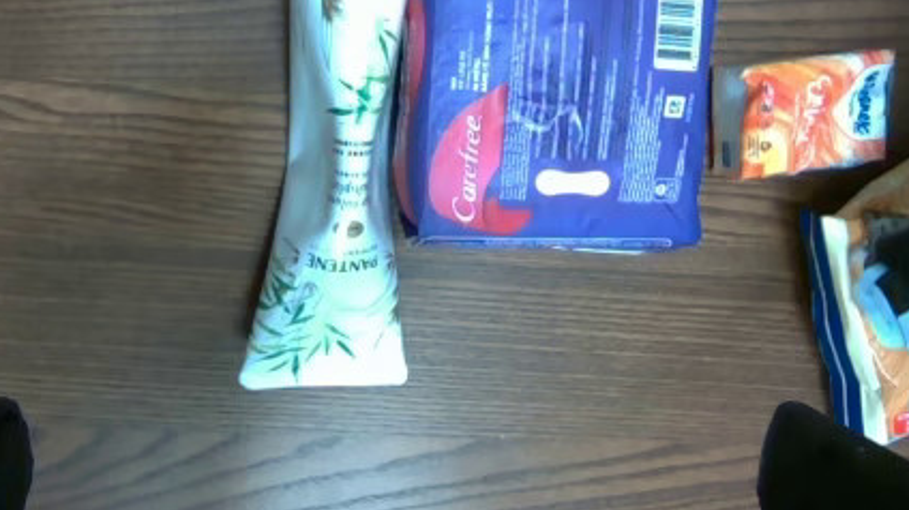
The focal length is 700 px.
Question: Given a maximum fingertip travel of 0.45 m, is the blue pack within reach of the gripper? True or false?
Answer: True

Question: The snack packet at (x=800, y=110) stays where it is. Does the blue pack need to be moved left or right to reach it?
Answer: Right

